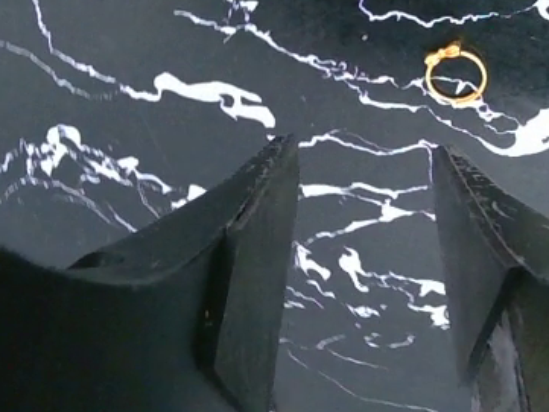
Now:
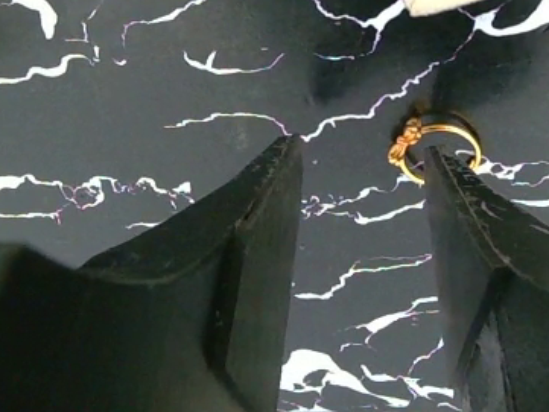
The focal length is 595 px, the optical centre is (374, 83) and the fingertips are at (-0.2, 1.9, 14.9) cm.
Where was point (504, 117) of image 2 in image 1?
[511, 74]
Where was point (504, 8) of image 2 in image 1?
out of view
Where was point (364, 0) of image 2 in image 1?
out of view
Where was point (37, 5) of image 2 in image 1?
out of view
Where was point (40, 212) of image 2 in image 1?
out of view
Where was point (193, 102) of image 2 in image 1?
out of view
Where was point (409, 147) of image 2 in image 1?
[444, 58]
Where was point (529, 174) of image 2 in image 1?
[501, 123]
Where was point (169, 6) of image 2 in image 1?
out of view
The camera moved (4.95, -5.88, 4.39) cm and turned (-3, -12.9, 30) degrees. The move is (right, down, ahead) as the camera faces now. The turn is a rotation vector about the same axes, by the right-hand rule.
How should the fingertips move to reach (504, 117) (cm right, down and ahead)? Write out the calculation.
Match in image 1: (511, 74)
Lens distortion: small
Corrected for the turn = (511, 74) rotated by (3, 12.9, -30) degrees = (623, -67)
Parallax in y = -67 − 117 = -184 px
Pixels from centre = -67 − 83 = -150 px
Depth = (focal length × move down − pixels from centre × move ahead) / parallax = (595 × (-5.88) − (-150) × 4.39) / (-184) = (-3498.6 − (-658.5)) / (-184) = -2840.1 / (-184) = 15.4 cm
Right of the camera = (x − centre x) × depth / focal length = (504 − 374) × 15.4 / 595 = 3.4 cm
Down from the camera = (y − centre y) × depth / focal length = (117 − 83) × 15.4 / 595 = 0.9 cm
From the fingertips = (right, down, depth) − fingertips = (3.4, 0.9, 15.4) − (-0.2, 1.9, 14.9) = (3.6, -1.0, 0.5) cm
Would closing now pinch that exact spot? maybe
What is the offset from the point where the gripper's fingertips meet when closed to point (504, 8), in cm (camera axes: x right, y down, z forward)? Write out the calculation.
Match in image 1: out of view, so can't triangulate
Estimated depth ≈ 13.9 cm
Right of the camera = (x − centre x) × depth / focal length = (504 − 374) × 13.9 / 595 = 3.0 cm
Down from the camera = (y − centre y) × depth / focal length = (8 − 83) × 13.9 / 595 = -1.8 cm
From the fingertips = (right, down, depth) − fingertips = (3.0, -1.8, 13.9) − (-0.2, 1.9, 14.9) = (3.2, -3.7, -1.0) cm
Would closing now pinch that exact spot? no
